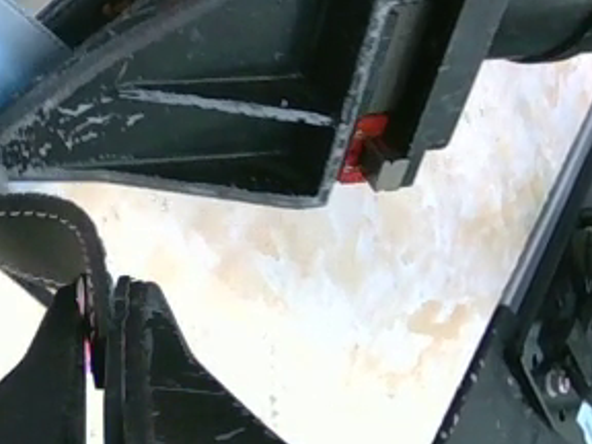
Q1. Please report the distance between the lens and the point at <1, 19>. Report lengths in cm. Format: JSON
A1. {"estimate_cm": 17.0}

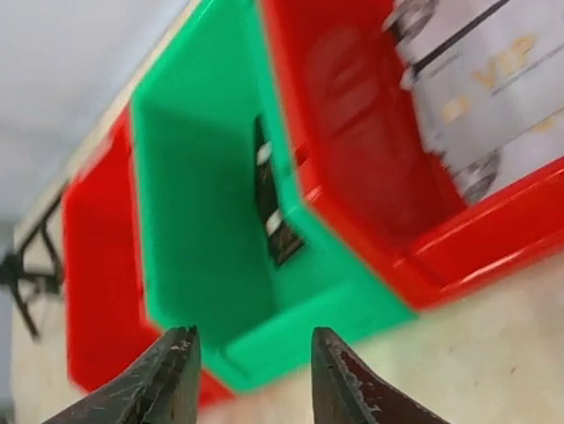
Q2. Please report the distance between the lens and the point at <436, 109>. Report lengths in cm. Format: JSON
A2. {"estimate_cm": 26.4}

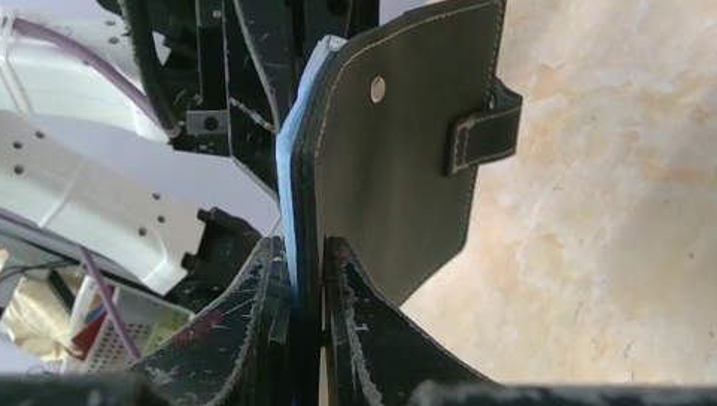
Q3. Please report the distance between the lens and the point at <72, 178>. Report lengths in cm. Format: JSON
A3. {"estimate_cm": 47.9}

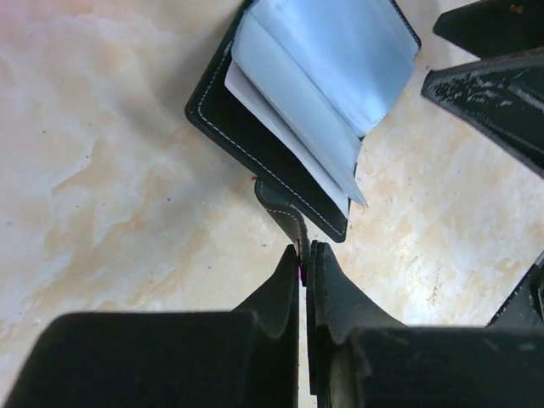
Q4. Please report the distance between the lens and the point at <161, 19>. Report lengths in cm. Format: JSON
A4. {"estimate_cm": 16.6}

